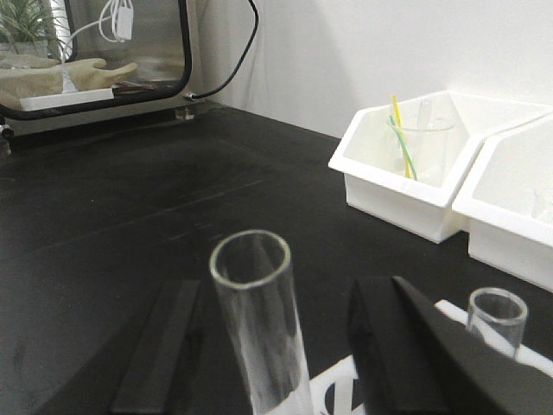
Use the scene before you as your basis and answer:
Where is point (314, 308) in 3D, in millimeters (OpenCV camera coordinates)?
(32, 99, 376)

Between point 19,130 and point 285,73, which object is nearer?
point 19,130

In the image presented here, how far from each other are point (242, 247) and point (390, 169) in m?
0.480

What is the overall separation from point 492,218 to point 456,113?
279 mm

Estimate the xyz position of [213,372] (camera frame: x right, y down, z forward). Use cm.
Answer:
(-4.6, 12.7, 31.0)

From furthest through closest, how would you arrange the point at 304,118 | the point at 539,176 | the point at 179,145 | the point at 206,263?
the point at 304,118, the point at 179,145, the point at 539,176, the point at 206,263

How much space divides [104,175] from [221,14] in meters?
0.536

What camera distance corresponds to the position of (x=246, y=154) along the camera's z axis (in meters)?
0.771

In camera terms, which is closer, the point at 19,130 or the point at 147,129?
the point at 19,130

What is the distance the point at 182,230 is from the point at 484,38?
47.0 centimetres

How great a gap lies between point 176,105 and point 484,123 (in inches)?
24.79

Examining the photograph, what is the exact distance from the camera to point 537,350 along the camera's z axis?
0.330m

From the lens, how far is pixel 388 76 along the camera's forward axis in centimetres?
71.9

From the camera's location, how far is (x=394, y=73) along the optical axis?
708 millimetres

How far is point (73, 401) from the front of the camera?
0.069 metres

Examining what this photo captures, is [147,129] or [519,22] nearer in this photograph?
[519,22]

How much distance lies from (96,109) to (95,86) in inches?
3.83

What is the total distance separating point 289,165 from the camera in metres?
0.716

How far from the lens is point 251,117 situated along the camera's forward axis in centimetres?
100.9

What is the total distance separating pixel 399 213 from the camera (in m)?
0.491

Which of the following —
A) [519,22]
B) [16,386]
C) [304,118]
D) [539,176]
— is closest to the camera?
[16,386]

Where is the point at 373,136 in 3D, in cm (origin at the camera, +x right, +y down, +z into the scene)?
(12.0, -7.3, 54.0)

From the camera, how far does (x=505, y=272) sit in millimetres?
423
